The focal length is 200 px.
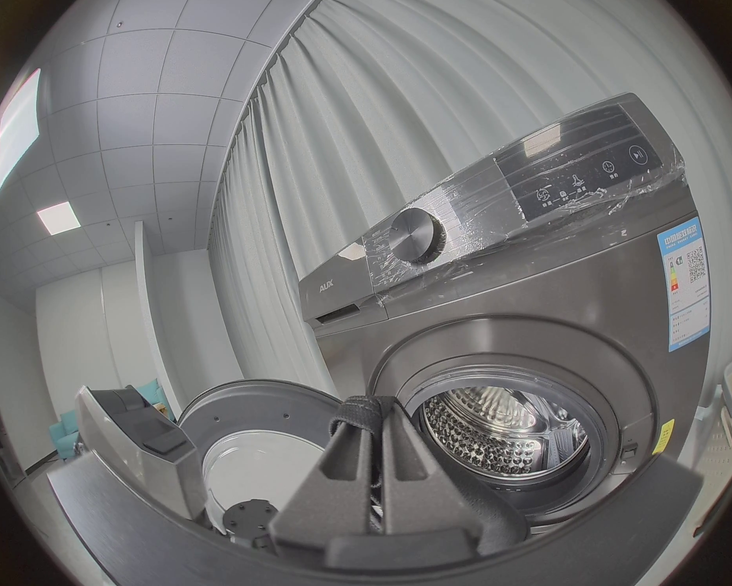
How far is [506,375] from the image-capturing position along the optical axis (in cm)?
19.1

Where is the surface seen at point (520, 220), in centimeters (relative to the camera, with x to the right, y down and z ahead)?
(13.4, -6.3, 14.6)

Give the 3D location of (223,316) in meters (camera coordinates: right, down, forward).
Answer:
(-2.672, 0.430, 3.379)

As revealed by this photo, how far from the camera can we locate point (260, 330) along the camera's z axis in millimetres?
1904

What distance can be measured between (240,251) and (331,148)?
1.524m

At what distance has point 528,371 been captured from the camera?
0.579ft

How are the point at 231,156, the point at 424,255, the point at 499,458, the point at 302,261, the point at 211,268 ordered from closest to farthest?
the point at 424,255
the point at 499,458
the point at 302,261
the point at 231,156
the point at 211,268

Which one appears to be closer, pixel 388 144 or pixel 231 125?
pixel 388 144

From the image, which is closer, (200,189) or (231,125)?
(231,125)

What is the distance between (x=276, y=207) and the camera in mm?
1242

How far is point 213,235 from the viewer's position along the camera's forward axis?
303.7cm

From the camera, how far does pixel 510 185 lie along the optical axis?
149 millimetres

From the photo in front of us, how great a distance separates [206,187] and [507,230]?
3.419m

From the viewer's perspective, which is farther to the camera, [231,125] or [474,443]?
[231,125]

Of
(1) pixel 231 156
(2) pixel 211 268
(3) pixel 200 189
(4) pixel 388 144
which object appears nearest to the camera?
(4) pixel 388 144

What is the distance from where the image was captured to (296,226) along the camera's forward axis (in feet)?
3.645

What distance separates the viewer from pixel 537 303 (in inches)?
6.11

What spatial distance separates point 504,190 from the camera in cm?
15.3

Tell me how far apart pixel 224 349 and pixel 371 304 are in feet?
13.315

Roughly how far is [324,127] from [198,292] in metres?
3.880

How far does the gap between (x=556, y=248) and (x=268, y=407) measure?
1.422 feet

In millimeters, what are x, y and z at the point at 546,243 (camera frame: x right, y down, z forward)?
(156, -43, 138)

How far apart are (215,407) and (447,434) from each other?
0.476 m
